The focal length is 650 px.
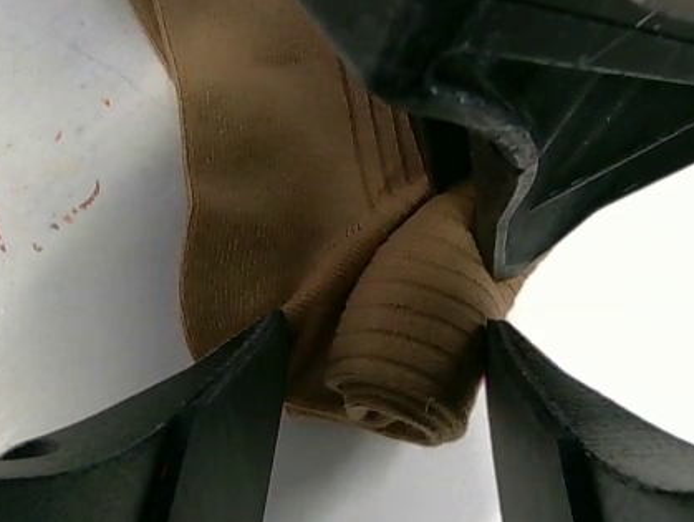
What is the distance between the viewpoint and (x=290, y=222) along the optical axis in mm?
158

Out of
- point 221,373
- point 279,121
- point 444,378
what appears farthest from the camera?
point 279,121

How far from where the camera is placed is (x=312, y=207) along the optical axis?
16.0 centimetres

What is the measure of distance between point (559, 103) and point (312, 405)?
3.95 inches

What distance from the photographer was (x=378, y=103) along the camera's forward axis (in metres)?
0.17

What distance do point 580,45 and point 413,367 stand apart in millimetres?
87

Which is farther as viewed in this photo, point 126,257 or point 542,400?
point 126,257

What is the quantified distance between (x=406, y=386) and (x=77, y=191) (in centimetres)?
8.2

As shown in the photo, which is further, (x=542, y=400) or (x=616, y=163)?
(x=616, y=163)

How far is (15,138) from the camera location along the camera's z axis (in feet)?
0.46

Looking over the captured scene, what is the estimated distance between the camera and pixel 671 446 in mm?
75

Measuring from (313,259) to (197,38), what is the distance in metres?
0.06

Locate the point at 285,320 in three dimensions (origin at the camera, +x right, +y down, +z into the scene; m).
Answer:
(-0.014, 0.014, 0.151)

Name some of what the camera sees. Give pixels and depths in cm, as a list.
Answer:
- long tan-brown sock [264, 151]: 15.7 cm
- tight roll [404, 350]: 13.8 cm

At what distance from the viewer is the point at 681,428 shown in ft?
0.74

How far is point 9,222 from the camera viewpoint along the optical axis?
13.9 centimetres

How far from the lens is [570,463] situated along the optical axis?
0.232 ft

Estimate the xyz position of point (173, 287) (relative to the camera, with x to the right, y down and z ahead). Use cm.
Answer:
(-3.9, 0.6, 15.2)
